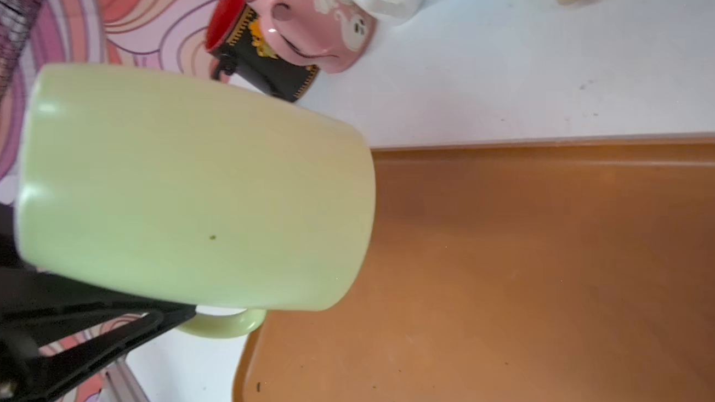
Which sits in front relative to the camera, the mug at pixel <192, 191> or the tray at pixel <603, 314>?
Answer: The mug.
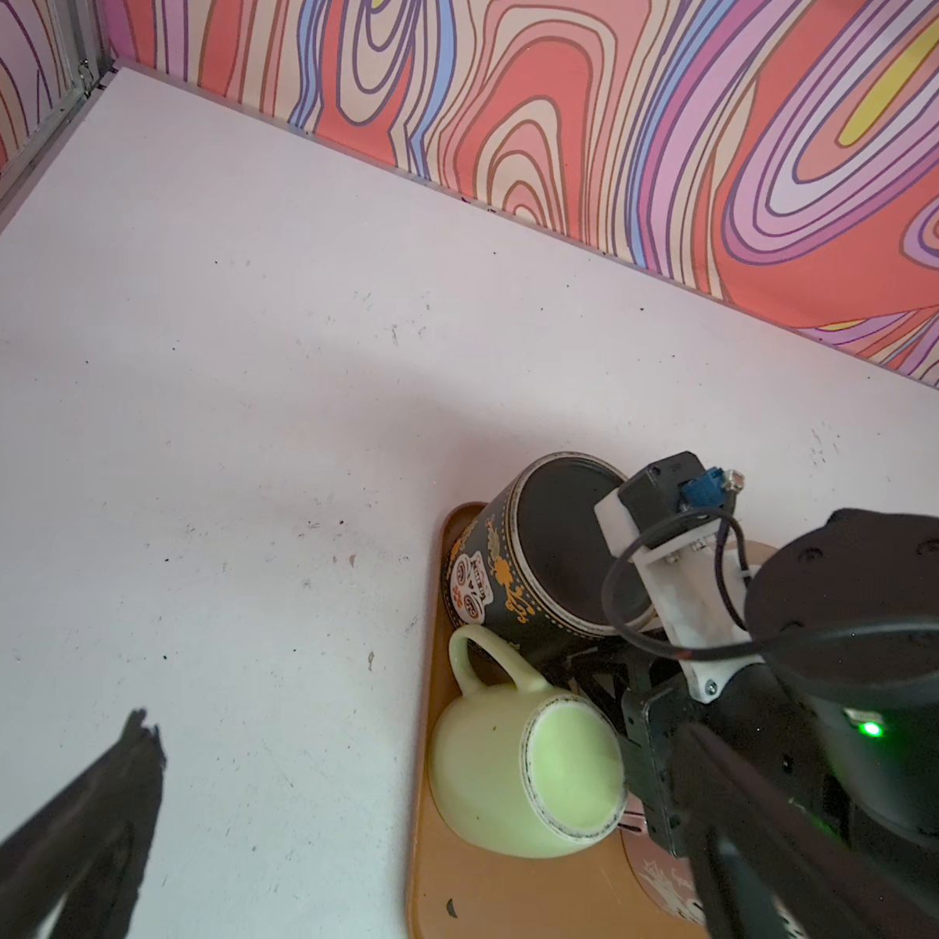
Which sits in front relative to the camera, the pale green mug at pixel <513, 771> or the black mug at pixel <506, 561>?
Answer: The pale green mug.
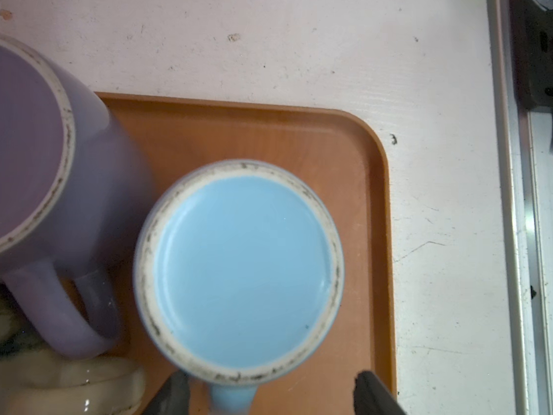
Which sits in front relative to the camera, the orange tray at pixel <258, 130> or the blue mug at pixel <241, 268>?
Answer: The blue mug.
